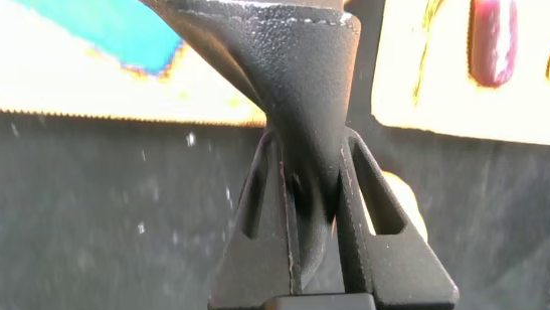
Depth reading at point x=74, y=225?
Options: 37.3cm | 24.1cm | 88.8cm | 57.5cm

24.1cm

Checking: how far is point x=455, y=104 from point x=13, y=176?
Options: 71.1cm | 42.2cm

42.2cm

Tell me which of point x=475, y=102 and point x=13, y=176 sits nearer to the lens.
Options: point x=475, y=102 | point x=13, y=176

point x=13, y=176

